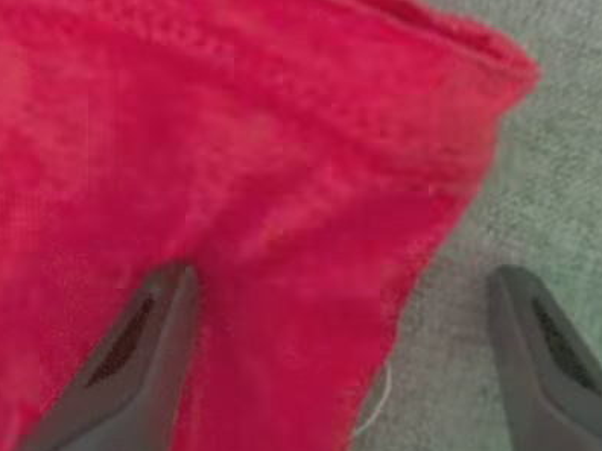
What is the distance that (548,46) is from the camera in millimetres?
117

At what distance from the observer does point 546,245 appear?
117 millimetres

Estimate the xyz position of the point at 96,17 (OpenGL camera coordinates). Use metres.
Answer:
(-0.034, 0.035, -0.125)

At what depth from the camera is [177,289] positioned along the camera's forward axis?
113mm

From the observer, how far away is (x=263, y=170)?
0.112 m

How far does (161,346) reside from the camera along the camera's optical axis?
9.9 centimetres

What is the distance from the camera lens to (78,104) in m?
0.131

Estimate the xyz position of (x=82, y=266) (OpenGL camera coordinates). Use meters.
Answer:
(-0.036, -0.007, -0.126)

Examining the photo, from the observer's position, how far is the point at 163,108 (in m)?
0.121

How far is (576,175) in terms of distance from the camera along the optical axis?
0.117 meters

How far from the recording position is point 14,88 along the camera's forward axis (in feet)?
0.434
